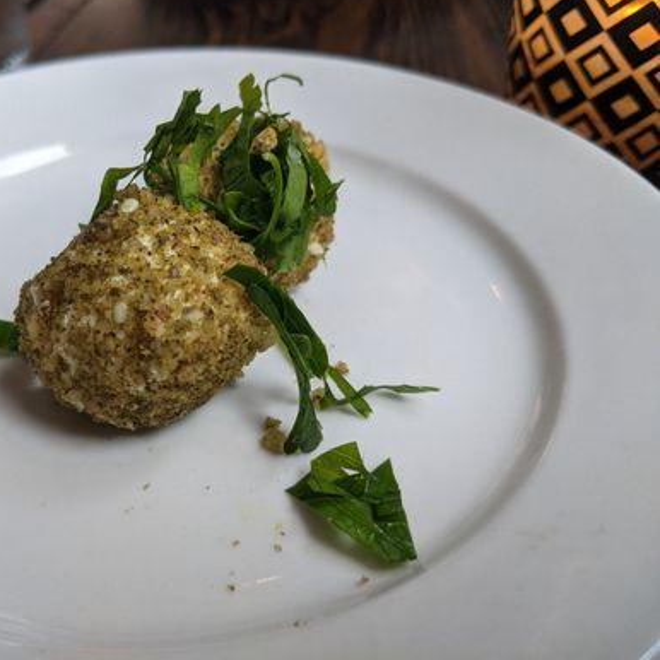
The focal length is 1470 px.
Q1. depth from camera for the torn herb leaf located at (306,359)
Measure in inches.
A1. 10.1

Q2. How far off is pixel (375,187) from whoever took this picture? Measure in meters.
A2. 0.318

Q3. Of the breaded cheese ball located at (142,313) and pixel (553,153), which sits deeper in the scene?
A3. pixel (553,153)

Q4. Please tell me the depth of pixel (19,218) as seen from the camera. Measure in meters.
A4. 0.316

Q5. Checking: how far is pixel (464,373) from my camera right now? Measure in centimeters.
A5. 26.8

